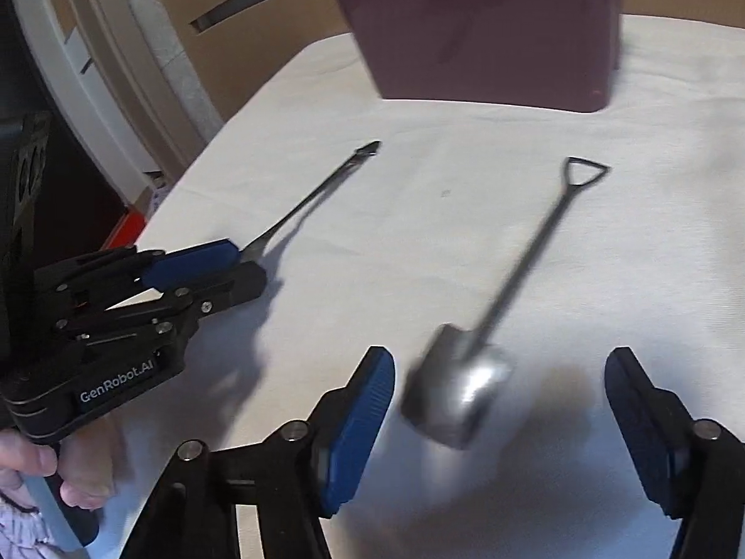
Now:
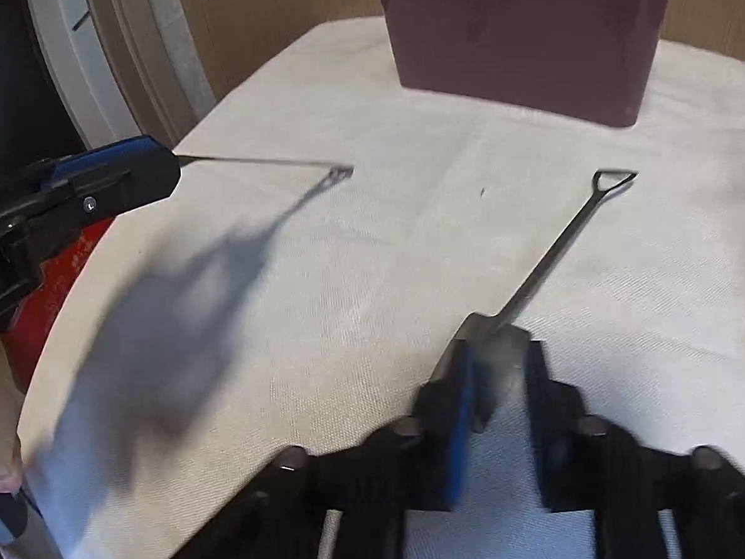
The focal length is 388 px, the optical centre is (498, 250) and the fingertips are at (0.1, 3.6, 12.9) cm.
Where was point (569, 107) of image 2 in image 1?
[537, 97]
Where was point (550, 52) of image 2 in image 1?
[509, 44]
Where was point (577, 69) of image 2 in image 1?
[538, 58]
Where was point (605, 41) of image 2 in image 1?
[563, 25]
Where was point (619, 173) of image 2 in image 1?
[591, 163]
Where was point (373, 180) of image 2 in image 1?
[345, 193]
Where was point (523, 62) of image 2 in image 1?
[486, 58]
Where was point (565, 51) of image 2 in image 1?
[523, 42]
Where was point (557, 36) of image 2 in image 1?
[513, 28]
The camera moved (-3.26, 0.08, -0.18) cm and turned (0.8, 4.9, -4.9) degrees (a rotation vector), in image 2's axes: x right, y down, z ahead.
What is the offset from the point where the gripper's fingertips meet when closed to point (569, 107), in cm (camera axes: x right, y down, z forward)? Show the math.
In image 1: (537, 97)
Lens distortion: small
Corrected for the turn = (537, 97) rotated by (-0.8, -4.9, 4.9) degrees = (516, 107)
Parallax in x = 516 − 569 = -53 px
Pixels from centre = 516 − 498 = 18 px
Depth = (focal length × move right − pixels from centre × move ahead) / parallax = (388 × (-3.26) − 18 × (-0.18)) / (-53) = (-1264.88 − (-3.24)) / (-53) = -1261.64 / (-53) = 23.8 cm
Right of the camera ≈ 4.7 cm
Down from the camera ≈ -9.4 cm
From the fingertips = (right, down, depth) − fingertips = (4.7, -9.4, 23.8) − (0.1, 3.6, 12.9) = (4.6, -13.0, 10.9) cm
Between the fingers? no
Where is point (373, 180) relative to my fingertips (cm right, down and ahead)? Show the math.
In image 1: (345, 193)
Lens distortion: small
Corrected for the turn = (345, 193) rotated by (-0.8, -4.9, 4.9) degrees = (311, 182)
Parallax in x = 311 − 373 = -62 px
Pixels from centre = 311 − 498 = -187 px
Depth = (focal length × move right − pixels from centre × move ahead) / parallax = (388 × (-3.26) − (-187) × (-0.18)) / (-62) = (-1264.88 − 33.66) / (-62) = -1298.54 / (-62) = 20.9 cm
Right of the camera ≈ -7.0 cm
Down from the camera ≈ -4.0 cm
From the fingertips = (right, down, depth) − fingertips = (-7.0, -4.0, 20.9) − (0.1, 3.6, 12.9) = (-7.1, -7.6, 8.0) cm
Between the fingers? no
